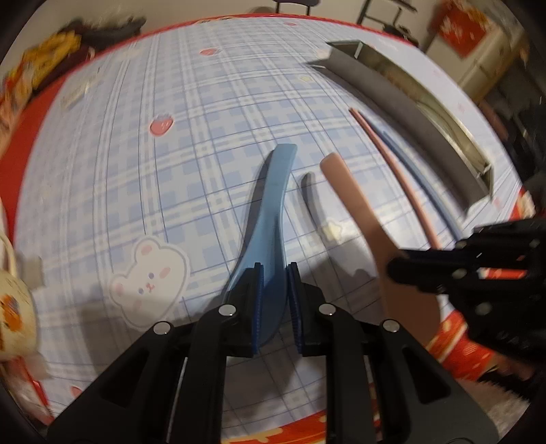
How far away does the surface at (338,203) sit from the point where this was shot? 15.8 cm
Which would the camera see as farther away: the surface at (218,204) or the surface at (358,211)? the surface at (218,204)
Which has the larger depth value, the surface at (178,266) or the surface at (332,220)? the surface at (332,220)
